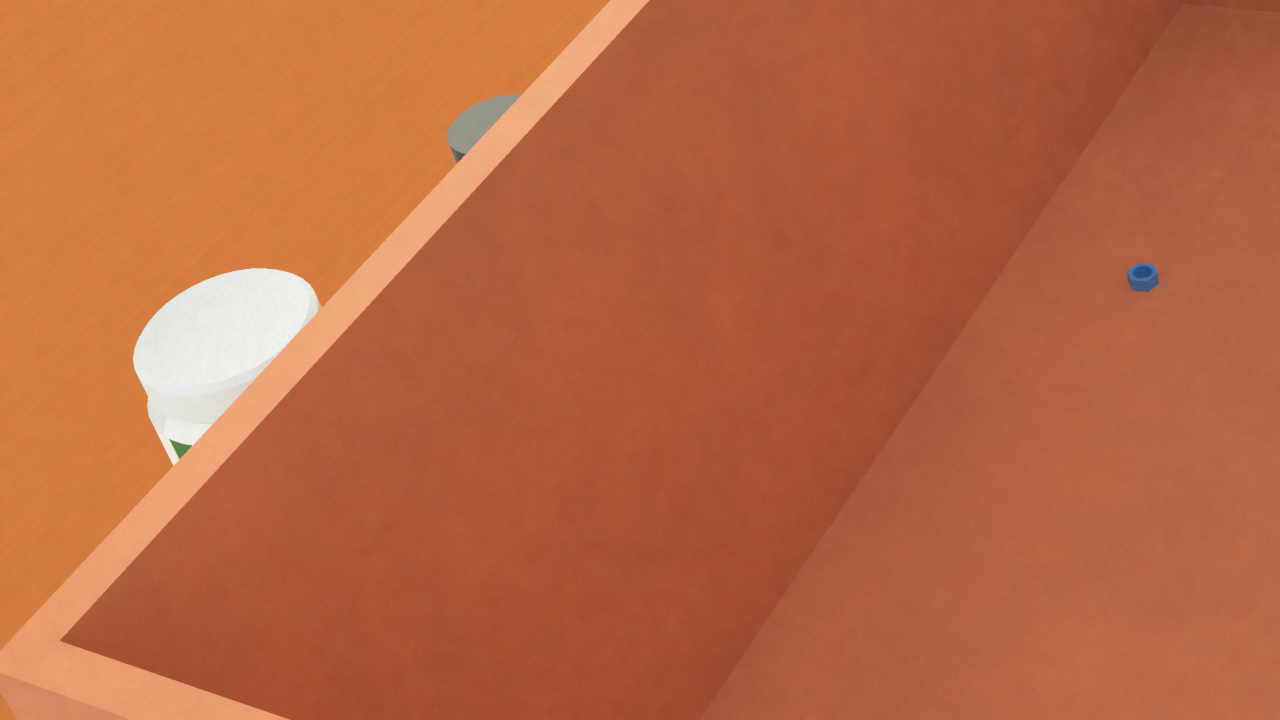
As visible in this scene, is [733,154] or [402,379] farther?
[733,154]

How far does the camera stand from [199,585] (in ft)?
1.690

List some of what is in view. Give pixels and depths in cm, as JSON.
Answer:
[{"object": "nut", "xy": [1141, 273], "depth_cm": 82.3}]

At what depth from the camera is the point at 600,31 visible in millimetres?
617

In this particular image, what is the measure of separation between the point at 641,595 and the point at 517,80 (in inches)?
30.18

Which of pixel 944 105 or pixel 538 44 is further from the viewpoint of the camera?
pixel 538 44

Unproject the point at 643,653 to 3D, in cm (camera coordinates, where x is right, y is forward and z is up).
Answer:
(0.1, 68.1, -8.6)

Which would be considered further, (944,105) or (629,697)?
(944,105)

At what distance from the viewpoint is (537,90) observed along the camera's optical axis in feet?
1.976

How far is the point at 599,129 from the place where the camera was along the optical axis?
61.5 cm

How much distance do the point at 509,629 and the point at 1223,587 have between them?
229 millimetres

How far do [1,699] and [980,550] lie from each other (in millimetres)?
621

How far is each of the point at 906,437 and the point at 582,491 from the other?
0.612 feet

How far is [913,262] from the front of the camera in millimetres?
784

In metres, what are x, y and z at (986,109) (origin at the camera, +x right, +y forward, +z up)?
(0.122, 0.812, 0.088)

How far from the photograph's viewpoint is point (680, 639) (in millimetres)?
697

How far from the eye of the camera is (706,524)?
27.49 inches

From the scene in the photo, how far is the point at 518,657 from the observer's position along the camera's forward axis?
626 millimetres
